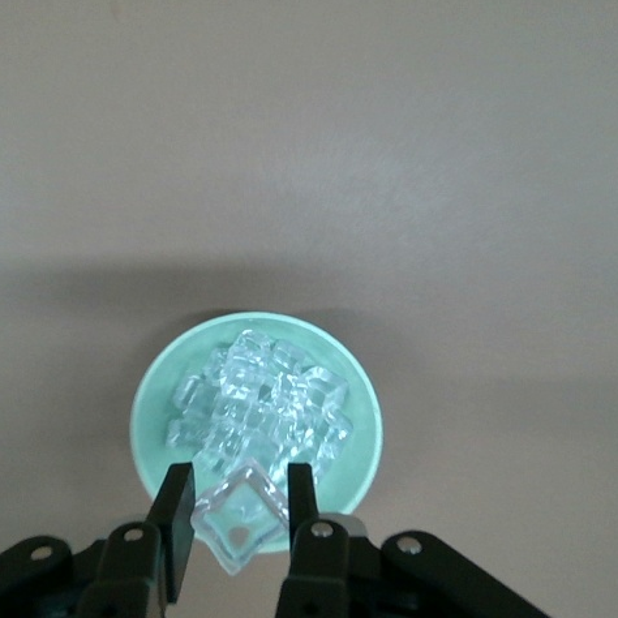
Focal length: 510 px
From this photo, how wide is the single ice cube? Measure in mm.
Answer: 32 mm
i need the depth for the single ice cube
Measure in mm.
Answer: 186 mm
